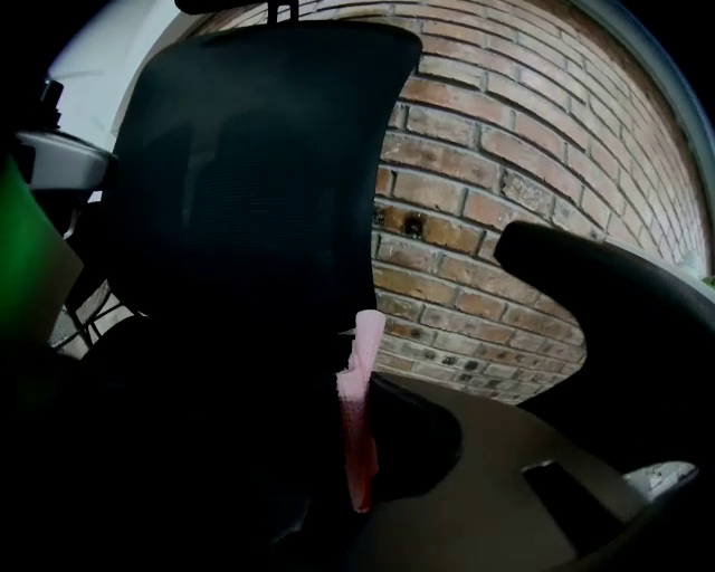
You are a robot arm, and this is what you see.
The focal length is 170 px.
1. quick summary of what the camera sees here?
A wide-angle view of a black mesh-backed office chair in front of a brick wall, with a narrow pink-to-red object in the middle and something green at the left edge.
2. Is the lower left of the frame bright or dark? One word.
Dark
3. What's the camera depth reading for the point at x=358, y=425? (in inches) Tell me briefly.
Roughly 3.6 inches.
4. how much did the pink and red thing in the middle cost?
Can't tell from a photo.
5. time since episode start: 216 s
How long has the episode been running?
It has been running for 216 s.
